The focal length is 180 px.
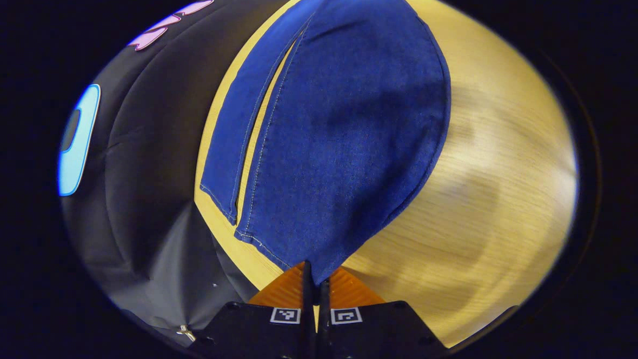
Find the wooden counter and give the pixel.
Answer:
(502, 203)

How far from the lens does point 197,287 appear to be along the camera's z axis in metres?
0.327

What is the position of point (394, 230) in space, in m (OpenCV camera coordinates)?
(0.052, 0.039, 0.106)

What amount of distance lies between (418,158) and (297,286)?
11.7cm

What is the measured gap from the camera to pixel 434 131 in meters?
0.085

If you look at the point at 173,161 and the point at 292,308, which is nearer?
the point at 292,308

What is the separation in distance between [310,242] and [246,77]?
339mm

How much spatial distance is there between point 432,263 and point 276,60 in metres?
0.323

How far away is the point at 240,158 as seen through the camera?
23.3 cm

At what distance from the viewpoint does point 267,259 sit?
193 millimetres

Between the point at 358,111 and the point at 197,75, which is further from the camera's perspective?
the point at 197,75

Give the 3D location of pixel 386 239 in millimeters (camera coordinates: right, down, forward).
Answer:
(48, 47, 109)

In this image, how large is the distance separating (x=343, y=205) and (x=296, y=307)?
0.085 meters

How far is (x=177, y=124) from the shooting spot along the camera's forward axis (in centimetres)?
33.2

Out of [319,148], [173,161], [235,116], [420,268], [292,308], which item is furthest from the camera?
[173,161]

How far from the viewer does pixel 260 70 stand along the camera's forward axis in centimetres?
22.6

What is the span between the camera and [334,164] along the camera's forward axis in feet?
0.431

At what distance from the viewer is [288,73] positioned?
6.60 inches
